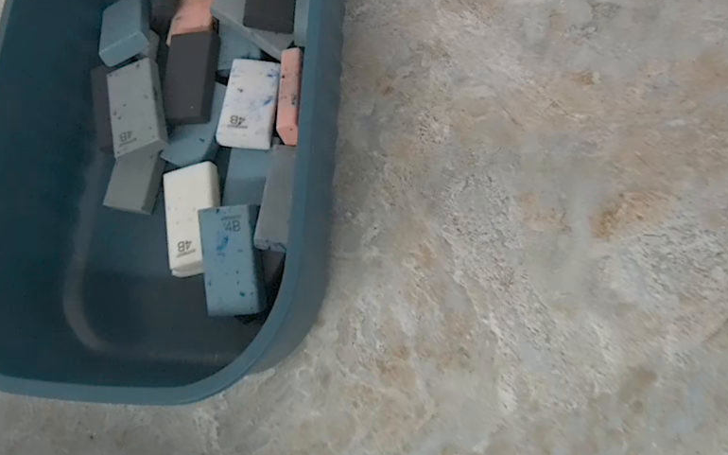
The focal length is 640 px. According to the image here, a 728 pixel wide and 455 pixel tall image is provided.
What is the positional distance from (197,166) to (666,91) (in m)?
0.22

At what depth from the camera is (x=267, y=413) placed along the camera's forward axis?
11.67 inches

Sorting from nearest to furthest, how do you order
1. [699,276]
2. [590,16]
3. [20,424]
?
[699,276]
[590,16]
[20,424]

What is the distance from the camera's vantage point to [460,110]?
0.977 ft

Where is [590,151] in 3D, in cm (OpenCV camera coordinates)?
(10.0, -3.2, 27.7)

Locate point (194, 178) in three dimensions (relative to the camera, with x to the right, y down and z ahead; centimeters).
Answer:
(-8.0, -2.3, 30.5)

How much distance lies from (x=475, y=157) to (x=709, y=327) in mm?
116

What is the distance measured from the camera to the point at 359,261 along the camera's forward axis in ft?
0.98

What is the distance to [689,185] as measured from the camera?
0.26 meters

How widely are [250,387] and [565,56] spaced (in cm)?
20.3

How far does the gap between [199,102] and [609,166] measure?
0.640ft

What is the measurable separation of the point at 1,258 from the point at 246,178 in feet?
0.37

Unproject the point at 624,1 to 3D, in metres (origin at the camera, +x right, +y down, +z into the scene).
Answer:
(0.122, -0.100, 0.286)

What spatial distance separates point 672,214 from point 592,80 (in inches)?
2.59

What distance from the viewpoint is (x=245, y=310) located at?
0.28 m

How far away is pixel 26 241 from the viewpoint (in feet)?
1.03

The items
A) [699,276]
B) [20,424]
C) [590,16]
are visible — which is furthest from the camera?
[20,424]

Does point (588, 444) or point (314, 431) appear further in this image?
point (314, 431)

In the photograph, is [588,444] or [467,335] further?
[467,335]

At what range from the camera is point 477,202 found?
28.7 cm

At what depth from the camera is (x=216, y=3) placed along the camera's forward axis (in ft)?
1.04

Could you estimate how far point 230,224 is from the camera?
11.05 inches

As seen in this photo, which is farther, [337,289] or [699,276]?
[337,289]
